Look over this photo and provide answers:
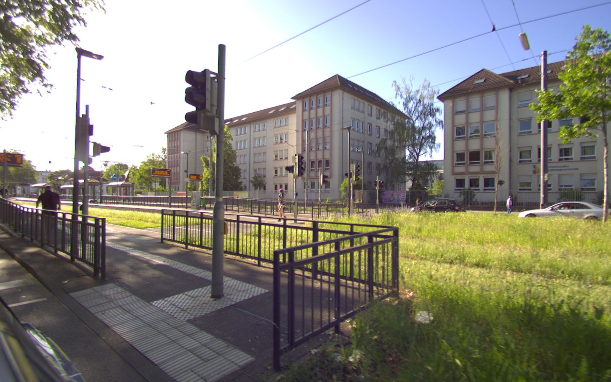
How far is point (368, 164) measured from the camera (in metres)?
55.9

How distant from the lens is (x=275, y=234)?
1036 cm

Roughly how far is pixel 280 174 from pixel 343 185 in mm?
23311

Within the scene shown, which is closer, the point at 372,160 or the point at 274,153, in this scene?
the point at 372,160

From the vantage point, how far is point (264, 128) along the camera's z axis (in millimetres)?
67103

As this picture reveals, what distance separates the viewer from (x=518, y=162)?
3717 centimetres

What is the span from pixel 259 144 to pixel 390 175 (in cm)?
3324

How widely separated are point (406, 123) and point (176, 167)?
196 feet

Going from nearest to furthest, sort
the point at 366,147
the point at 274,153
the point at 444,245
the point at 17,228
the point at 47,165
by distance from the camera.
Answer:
the point at 444,245 < the point at 17,228 < the point at 47,165 < the point at 366,147 < the point at 274,153

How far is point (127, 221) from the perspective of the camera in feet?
52.7

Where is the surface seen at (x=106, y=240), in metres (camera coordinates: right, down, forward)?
(-5.66, 1.44, 9.26)

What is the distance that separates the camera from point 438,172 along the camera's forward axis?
4695 centimetres

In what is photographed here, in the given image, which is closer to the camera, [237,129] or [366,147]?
[366,147]

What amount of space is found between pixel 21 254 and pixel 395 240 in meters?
9.38

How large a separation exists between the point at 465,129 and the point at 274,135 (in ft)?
118

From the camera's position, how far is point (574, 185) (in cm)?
3392

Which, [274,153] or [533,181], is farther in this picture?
[274,153]

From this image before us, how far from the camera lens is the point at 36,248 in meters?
8.02

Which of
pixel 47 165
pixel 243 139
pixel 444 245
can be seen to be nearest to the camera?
pixel 444 245

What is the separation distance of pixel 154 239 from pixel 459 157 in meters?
44.6

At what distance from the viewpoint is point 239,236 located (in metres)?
9.98

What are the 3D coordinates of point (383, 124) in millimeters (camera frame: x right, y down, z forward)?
(15128, -11560, 58235)

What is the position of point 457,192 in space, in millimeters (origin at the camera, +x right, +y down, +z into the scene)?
(19997, 366, 40523)
